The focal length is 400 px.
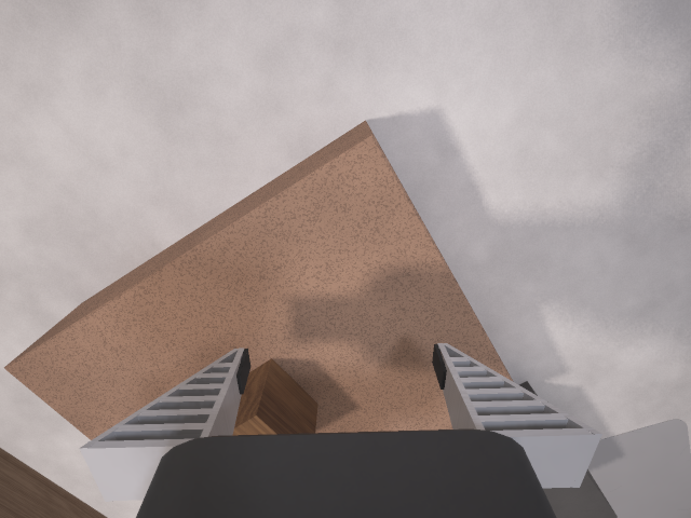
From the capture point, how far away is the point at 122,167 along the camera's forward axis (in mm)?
216

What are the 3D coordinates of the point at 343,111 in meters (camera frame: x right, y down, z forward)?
(-0.001, -0.076, 0.204)

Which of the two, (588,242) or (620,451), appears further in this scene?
(620,451)

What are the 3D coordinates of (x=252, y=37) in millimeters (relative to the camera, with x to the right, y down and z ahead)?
(-45, -107, 190)

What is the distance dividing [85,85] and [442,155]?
186mm

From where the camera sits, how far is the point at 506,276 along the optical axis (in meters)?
0.24

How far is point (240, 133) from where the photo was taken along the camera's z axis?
0.21 meters

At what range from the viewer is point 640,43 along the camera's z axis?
0.19 metres

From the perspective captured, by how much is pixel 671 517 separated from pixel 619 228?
28.2 cm

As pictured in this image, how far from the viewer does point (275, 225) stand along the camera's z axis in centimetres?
16.1

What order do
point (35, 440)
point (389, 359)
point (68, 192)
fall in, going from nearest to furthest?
point (389, 359), point (68, 192), point (35, 440)

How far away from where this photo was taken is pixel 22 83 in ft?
0.65

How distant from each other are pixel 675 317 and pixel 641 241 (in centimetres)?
6.5

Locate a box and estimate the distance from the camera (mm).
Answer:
(281, 297), 175 mm

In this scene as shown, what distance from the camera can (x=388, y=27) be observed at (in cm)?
18.8

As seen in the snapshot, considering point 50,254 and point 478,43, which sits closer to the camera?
point 478,43

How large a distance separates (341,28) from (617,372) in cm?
27.9

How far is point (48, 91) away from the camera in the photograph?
200 mm
